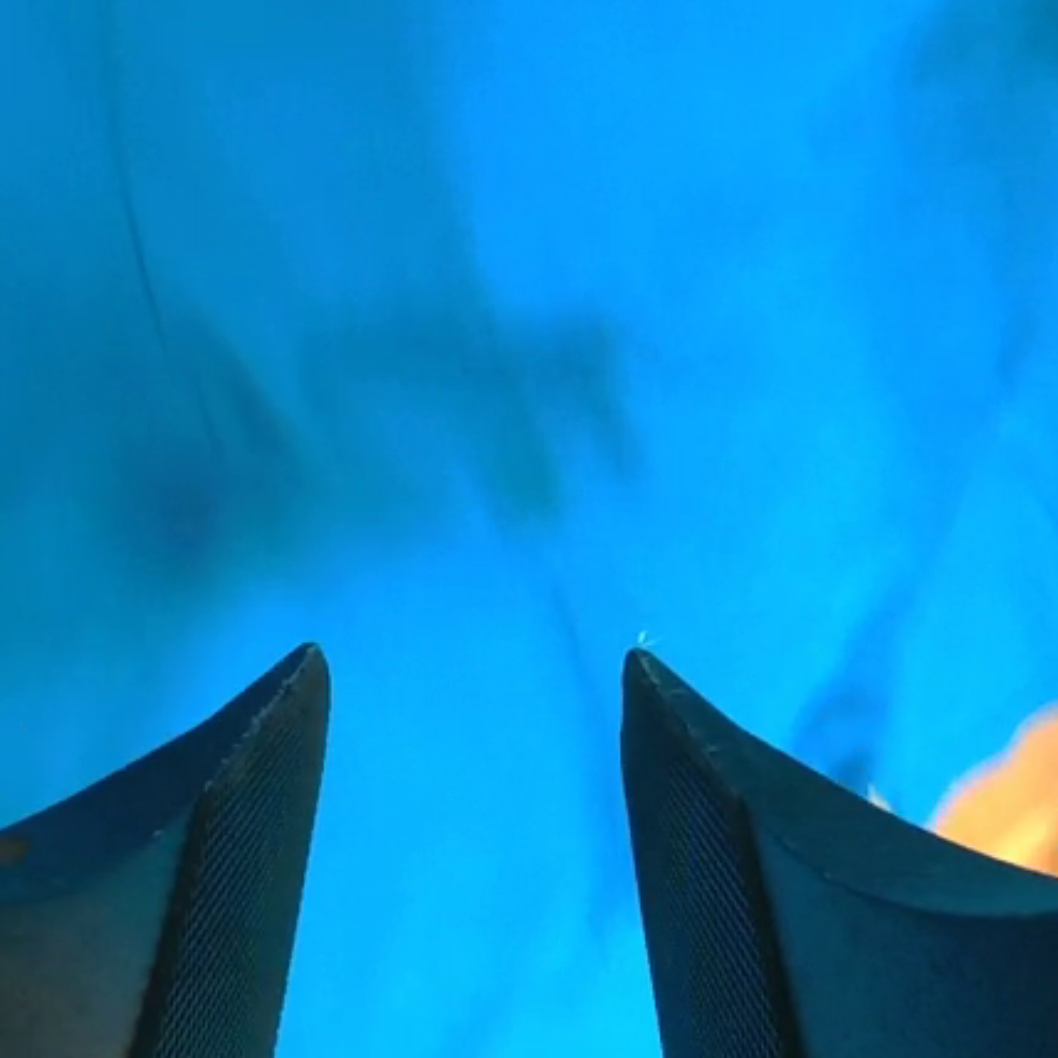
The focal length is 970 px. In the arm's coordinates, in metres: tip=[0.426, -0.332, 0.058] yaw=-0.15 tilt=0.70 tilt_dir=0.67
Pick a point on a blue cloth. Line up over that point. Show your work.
Blue cloth: at (480, 317)
Where the gripper would land: (372, 586)
Gap right in the image ≈ 0.020 m
Gap up in the image ≈ 0.048 m
Image right, in the arm's axes = (cos(yaw), sin(yaw)) = (cos(-0.15), sin(-0.15)) = (0.989, -0.149)
Image up, in the arm's axes = (-sin(yaw), cos(yaw)) = (0.149, 0.989)
Move = gap right × image right + gap up × image up = 0.020 × (0.989, -0.149) + 0.048 × (0.149, 0.989) = (0.027, 0.044) m
Goal = tip + move = (0.426, -0.332) + (0.027, 0.044) = (0.453, -0.288) m
Distance to move = √(0.027² + 0.044²) = 0.052 m
Lined up already (within 0.02 m)? 0.052 ≥ 0.02, so no
